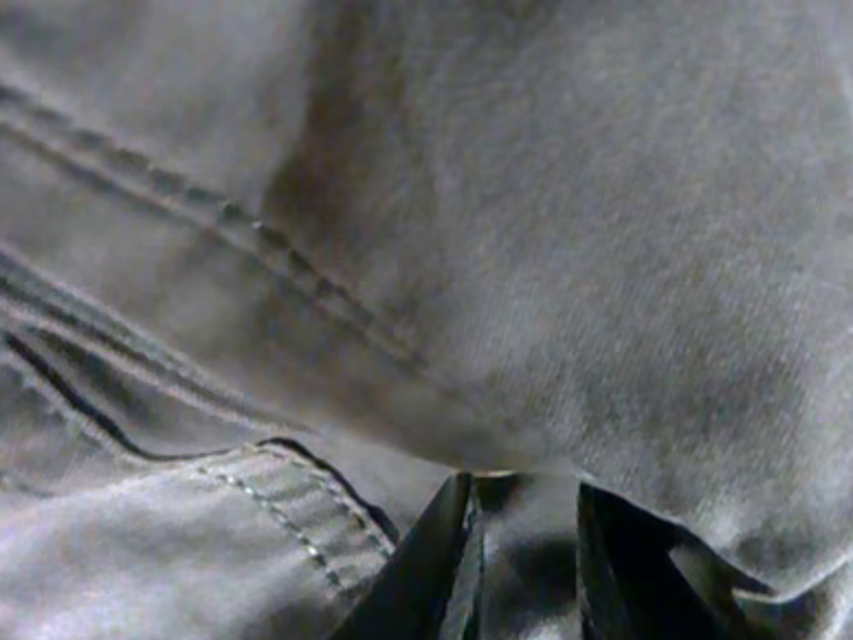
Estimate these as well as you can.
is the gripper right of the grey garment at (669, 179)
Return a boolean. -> False
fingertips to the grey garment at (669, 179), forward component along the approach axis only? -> Only counting the approach direction, the grey garment at (669, 179) is forward of the fingertip plane by 0.023 m.
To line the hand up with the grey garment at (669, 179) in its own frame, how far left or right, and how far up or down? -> The in-plane displacement from the gripper axis to the grey garment at (669, 179) amounts to 0.019 m to the right and 0.038 m up.
